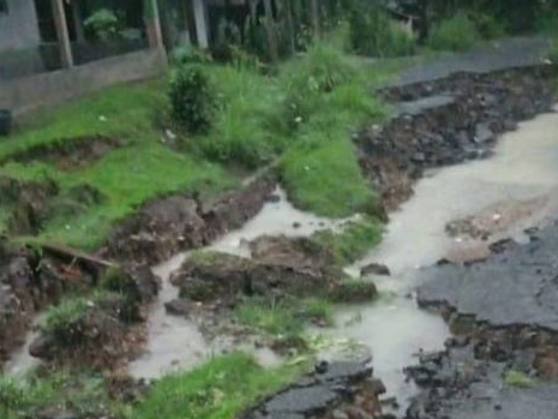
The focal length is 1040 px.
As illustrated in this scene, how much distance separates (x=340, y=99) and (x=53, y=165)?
17.3ft

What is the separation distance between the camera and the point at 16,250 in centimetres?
1071

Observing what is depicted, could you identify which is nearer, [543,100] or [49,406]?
[49,406]

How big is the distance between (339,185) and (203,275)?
336 cm

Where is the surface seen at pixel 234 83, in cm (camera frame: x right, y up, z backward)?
(-71, 202, -1679)

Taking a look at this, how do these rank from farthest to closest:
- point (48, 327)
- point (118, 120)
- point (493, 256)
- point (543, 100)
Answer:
point (543, 100) → point (118, 120) → point (493, 256) → point (48, 327)

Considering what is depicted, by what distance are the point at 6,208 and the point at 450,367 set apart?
560 cm

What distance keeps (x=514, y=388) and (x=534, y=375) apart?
0.32 metres

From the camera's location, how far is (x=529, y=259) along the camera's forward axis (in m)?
10.9

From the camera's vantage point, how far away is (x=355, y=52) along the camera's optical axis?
22.3 metres

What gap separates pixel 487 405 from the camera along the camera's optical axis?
7.92 m

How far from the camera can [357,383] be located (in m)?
8.13

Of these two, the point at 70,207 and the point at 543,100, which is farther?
the point at 543,100

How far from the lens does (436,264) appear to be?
1159cm

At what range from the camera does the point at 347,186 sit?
13924 mm

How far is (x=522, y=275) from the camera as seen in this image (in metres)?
10.3

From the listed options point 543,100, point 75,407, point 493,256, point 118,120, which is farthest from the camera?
point 543,100

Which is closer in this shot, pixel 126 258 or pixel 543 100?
pixel 126 258

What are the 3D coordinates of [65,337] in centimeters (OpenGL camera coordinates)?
(-188, -114, -928)

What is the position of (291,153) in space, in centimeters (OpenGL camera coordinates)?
(18, 83, -1523)

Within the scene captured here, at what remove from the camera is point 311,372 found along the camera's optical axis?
8429 mm

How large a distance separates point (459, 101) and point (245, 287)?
28.8 feet

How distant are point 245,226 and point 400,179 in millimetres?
3008
